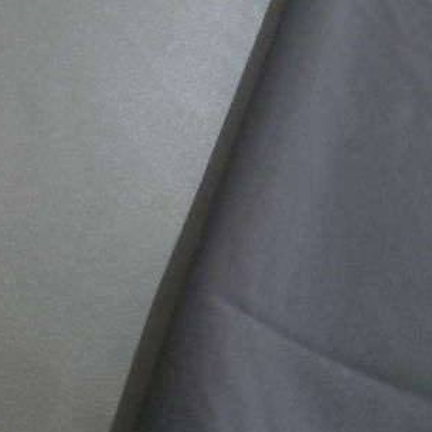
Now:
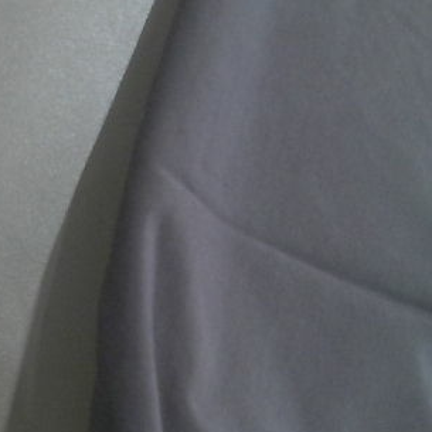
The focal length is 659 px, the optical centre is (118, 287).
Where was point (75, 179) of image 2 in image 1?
[145, 302]
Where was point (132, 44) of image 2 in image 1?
[200, 166]
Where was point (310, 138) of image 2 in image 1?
[371, 250]
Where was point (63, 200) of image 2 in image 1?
[133, 324]
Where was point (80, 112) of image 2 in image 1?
[150, 236]
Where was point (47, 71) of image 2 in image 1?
[120, 197]
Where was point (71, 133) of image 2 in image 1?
[142, 257]
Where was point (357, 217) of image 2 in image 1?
[417, 327]
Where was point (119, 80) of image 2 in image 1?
[188, 202]
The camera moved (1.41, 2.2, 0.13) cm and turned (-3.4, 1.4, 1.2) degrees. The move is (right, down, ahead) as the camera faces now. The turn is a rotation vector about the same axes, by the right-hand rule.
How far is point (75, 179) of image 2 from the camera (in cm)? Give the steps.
Match in image 1: (145, 302)
Lens distortion: small
Without the rotation = (145, 302) rotated by (3.4, -1.4, -1.2) degrees = (129, 262)
Disparity in y = 262 - 179 = 83 px
Pixels from centre = 262 - 287 = -25 px
Depth = (focal length * move down - pixels from centre * move ahead) / disparity = (659 * 2.2 - (-25) * 0.13) / 83 = (1449.8 - (-3.25)) / 83 = 1453.05 / 83 = 17.5 cm
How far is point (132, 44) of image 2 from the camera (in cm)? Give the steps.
Match in image 1: (200, 166)
Lens distortion: small
Without the rotation = (200, 166) rotated by (3.4, -1.4, -1.2) degrees = (182, 124)
Disparity in y = 124 - 44 = 80 px
Pixels from centre = 124 - 287 = -163 px
Depth = (focal length * move down - pixels from centre * move ahead) / disparity = (659 * 2.2 - (-163) * 0.13) / 80 = (1449.8 - (-21.19)) / 80 = 1470.99 / 80 = 18.4 cm
